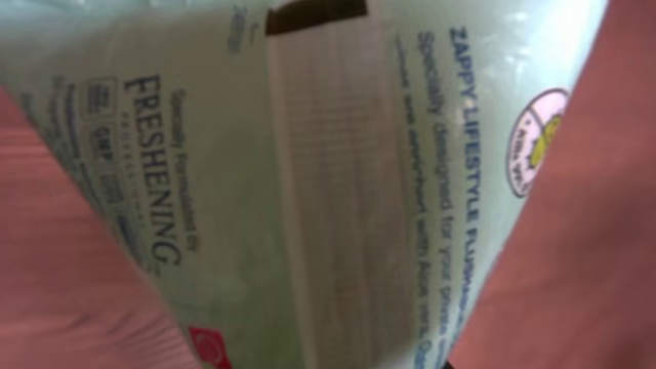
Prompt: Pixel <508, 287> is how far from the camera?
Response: 36.2 cm

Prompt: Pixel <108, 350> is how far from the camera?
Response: 30.4 cm

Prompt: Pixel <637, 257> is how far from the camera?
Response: 38.3 cm

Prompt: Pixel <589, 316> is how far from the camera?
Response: 39.0 cm

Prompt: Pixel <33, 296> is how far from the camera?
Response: 28.3 cm

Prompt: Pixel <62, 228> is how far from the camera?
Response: 27.6 cm

